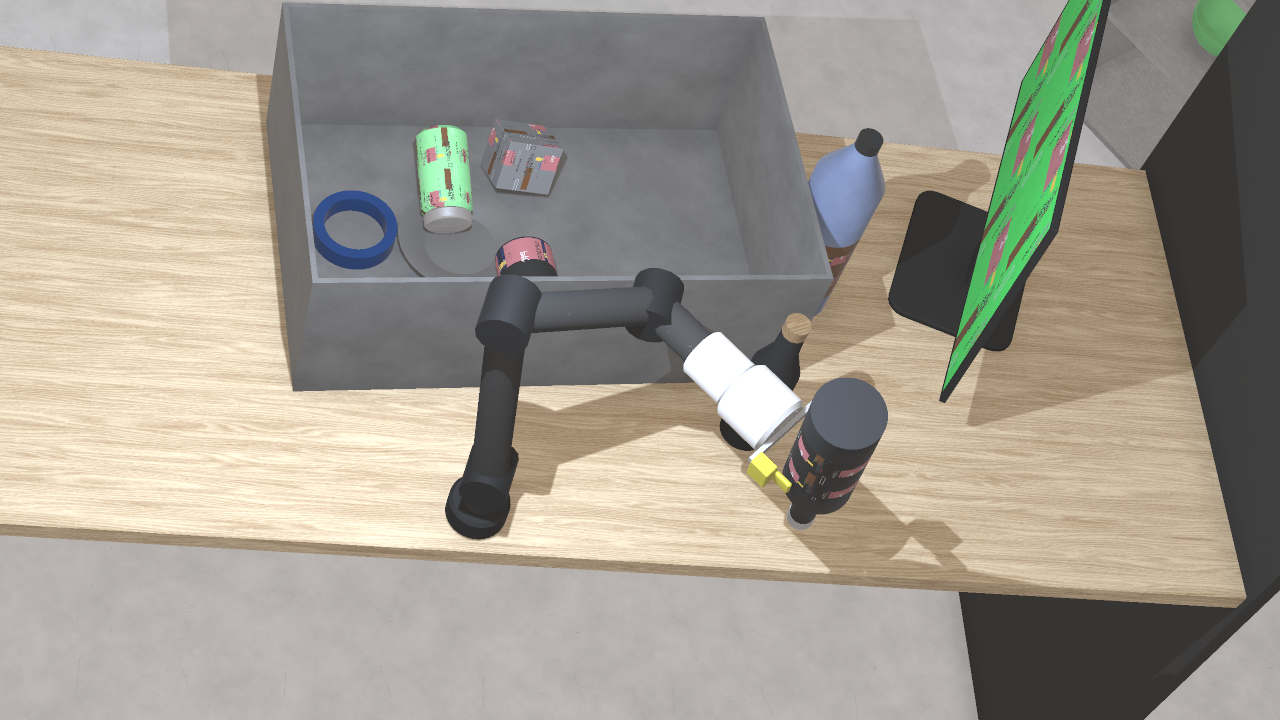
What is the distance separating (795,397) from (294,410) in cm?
61.0

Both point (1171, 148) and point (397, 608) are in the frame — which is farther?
point (397, 608)

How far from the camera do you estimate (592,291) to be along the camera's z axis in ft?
7.071

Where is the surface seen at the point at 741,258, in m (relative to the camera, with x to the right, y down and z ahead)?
(0.130, -0.130, 2.694)

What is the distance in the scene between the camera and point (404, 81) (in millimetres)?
2611

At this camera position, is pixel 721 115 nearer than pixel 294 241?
No

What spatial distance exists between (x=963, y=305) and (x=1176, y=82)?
151.4cm

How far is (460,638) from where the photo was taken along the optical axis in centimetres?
324.3

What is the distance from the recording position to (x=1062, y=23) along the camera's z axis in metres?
2.709

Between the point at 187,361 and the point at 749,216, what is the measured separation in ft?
2.407

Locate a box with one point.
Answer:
(521, 157)

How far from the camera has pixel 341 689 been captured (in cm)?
315.1

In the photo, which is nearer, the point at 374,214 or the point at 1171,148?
the point at 374,214

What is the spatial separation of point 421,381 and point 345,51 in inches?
16.50

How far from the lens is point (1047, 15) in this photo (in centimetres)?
432.2

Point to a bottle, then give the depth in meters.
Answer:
[833, 448], 2.029 meters

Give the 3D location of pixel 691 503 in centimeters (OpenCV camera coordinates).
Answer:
(6.1, 16.9, 247.8)

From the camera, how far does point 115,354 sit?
240.7 centimetres

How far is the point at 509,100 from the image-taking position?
2.678 meters
